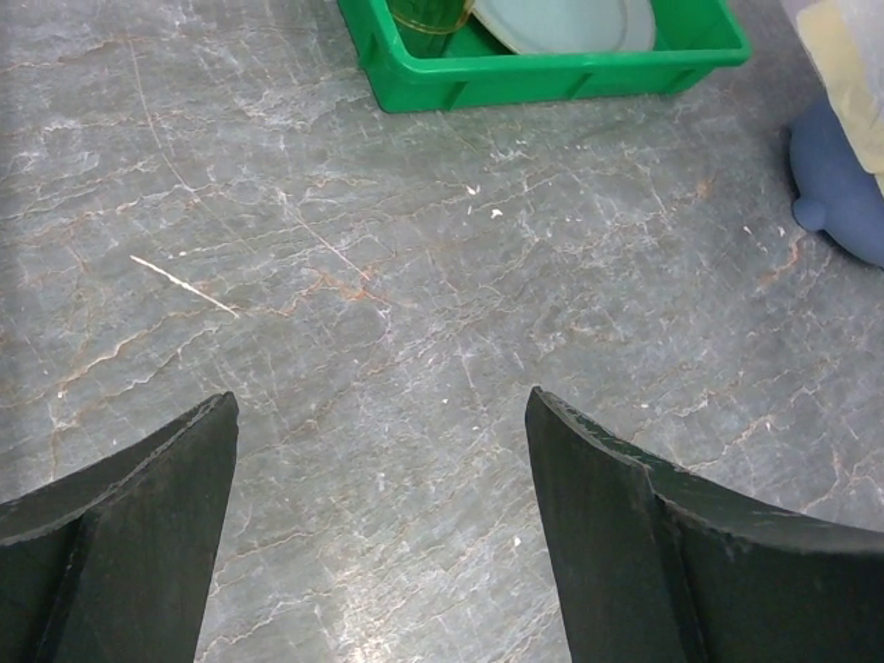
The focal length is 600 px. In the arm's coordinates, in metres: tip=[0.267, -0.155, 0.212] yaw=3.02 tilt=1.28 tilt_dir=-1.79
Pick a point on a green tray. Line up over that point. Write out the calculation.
Green tray: pixel (481, 76)
Going straight down, the gripper lands at: (264, 501)
Offset right in the picture: about 0.118 m
Offset up in the picture: about 0.282 m
Picture right, in the arm's axes = (cos(yaw), sin(yaw)) = (cos(3.02), sin(3.02)) = (-0.993, 0.121)
Picture up, in the arm's axes = (-sin(yaw), cos(yaw)) = (-0.121, -0.993)
Move = offset right * picture right + offset up * picture up = 0.118 * (-0.993, 0.121) + 0.282 * (-0.121, -0.993) = (-0.151, -0.266) m
Goal = tip + move = (0.267, -0.155) + (-0.151, -0.266) = (0.116, -0.421) m
Length of the move = sqrt((-0.151)^2 + (-0.266)^2) = 0.306 m
Lined up to begin with (within 0.02 m)? 0.306 >= 0.02, so no
